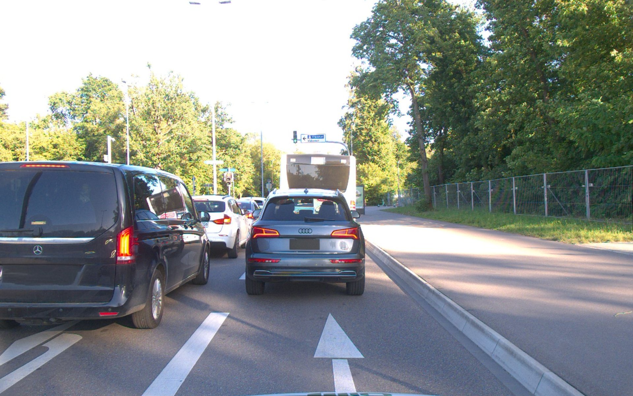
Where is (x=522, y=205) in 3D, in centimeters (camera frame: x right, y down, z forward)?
(1063, 53, 2822)

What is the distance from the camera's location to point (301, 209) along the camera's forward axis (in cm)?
774

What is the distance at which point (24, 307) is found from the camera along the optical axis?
17.1ft

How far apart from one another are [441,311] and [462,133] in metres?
33.5

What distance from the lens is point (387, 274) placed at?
10798 mm

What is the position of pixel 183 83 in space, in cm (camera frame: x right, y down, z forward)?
(-1664, -1265, 6389)

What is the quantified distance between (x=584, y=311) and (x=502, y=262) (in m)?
4.53

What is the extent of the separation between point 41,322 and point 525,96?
28302mm

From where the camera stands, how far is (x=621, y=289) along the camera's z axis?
292 inches

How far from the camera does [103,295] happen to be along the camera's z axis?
5321mm

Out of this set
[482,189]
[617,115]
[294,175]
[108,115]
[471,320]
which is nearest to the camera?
[471,320]

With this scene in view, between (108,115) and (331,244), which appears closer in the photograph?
(331,244)

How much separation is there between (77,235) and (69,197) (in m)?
0.37

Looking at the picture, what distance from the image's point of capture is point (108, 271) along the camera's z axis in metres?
5.40

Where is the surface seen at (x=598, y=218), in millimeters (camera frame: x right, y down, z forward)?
(10253, 834, 19731)

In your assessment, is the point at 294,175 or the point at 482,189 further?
the point at 482,189

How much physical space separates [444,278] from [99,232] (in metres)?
5.76

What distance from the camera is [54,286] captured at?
5.25 meters

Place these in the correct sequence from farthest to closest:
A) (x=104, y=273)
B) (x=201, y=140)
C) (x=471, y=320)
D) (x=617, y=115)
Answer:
(x=201, y=140)
(x=617, y=115)
(x=471, y=320)
(x=104, y=273)

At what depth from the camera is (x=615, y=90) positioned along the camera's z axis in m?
20.0

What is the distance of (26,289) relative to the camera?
5.30 metres

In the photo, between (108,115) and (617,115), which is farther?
(108,115)

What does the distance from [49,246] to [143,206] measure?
0.97 meters
